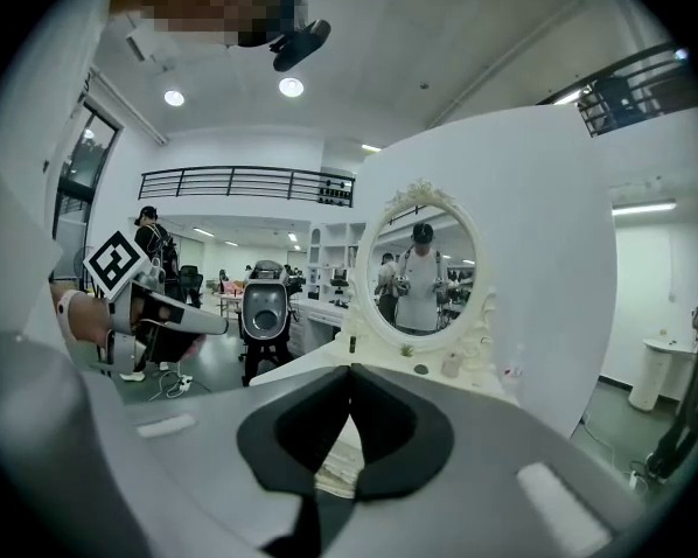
Can you estimate how far the surface at (318, 167) is from the surface at (305, 188) (feet)? Return JSON.
=> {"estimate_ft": 2.4}
Let me check the distance from the surface at (327, 232) to the surface at (325, 302). Measure in feet. Return JSON.
=> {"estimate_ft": 3.3}
Estimate the camera's range to the surface at (318, 167). Measure in feet. Return JSON.
=> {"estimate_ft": 13.1}
